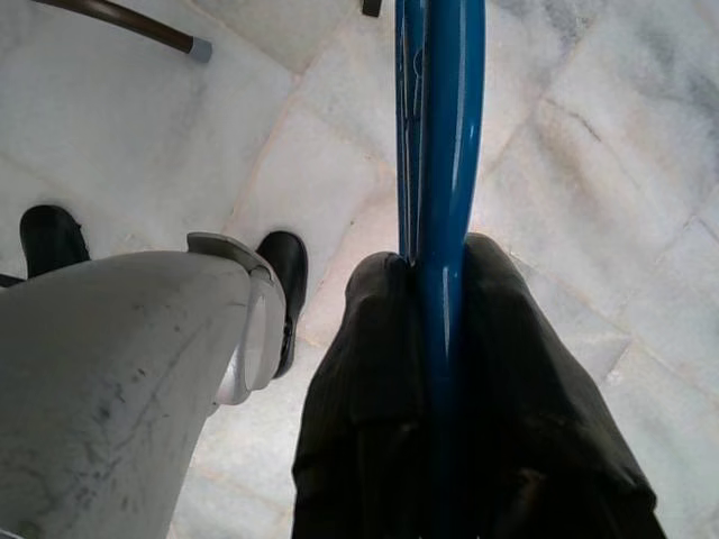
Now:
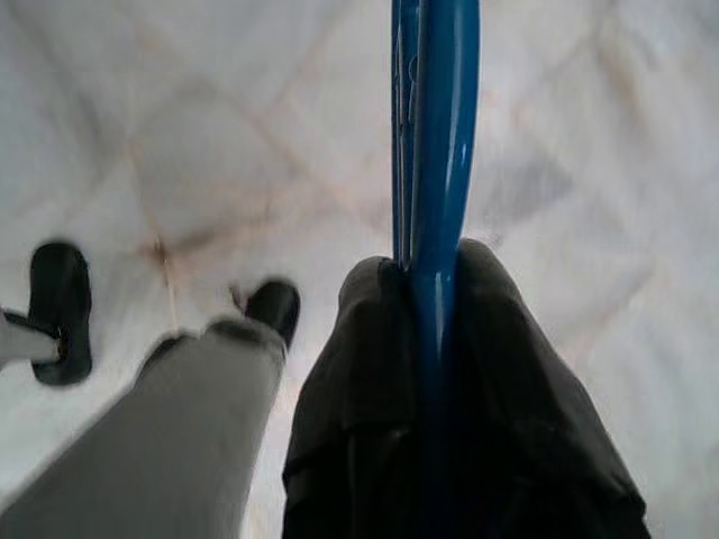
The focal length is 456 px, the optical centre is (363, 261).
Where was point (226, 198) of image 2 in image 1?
hidden
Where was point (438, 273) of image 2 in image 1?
on the gripper
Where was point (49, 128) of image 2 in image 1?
out of view
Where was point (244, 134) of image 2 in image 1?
hidden
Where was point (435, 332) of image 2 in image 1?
on the gripper
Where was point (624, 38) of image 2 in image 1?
[562, 115]
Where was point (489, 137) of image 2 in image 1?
hidden
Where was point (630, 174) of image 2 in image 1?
[590, 252]
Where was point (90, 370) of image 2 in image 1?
out of view
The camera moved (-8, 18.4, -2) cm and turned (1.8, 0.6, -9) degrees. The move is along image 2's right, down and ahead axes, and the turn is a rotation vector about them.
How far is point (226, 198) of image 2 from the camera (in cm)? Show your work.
In image 1: hidden, so can't triangulate
Estimated depth ≈ 61.4 cm
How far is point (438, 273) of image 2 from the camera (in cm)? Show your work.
In image 1: it moves with the camera, so can't triangulate
Estimated depth ≈ 6.9 cm
